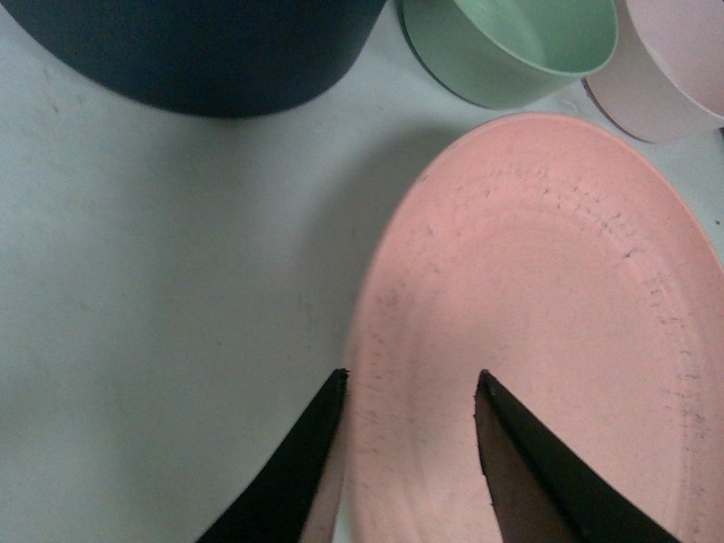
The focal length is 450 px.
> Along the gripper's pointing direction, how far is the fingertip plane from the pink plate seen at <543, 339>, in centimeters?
8 cm
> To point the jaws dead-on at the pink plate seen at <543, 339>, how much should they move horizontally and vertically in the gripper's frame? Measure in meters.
Right: 0.07 m, down: 0.05 m
